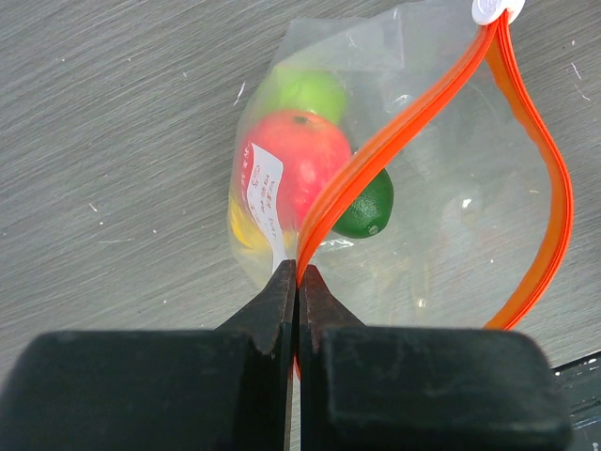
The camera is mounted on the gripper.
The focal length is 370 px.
(1) What is the depth value of the point at (26, 49), in centimeters? Round it.
Solution: About 35 cm.
(2) the point at (195, 423) further from lens than the point at (392, 63)
Write 1 for yes and 0 for no.
Solution: 0
(3) Range to the point at (459, 125), in centimeters? Round it.
Solution: Somewhere near 35 cm.
(4) Find the distance between the point at (333, 280) and the camera. I need it in centimeters. Round it.
Solution: About 37 cm from the camera.
(5) Could you estimate how far the point at (130, 132) is from the camera, in centimeters? Round it.
Solution: Around 36 cm.
(6) How far is the point at (392, 63) away from the point at (459, 125), in centimeters? Round it.
Solution: That's roughly 9 cm.
(7) how far away is the point at (454, 205) from the camera in this shot
I need it in centimeters. Round it.
Solution: Looks like 35 cm.
(8) How far would I have to move to get from the point at (26, 49) to the point at (195, 423) in a straight line, in centimeters? Round it.
Solution: Close to 45 cm.
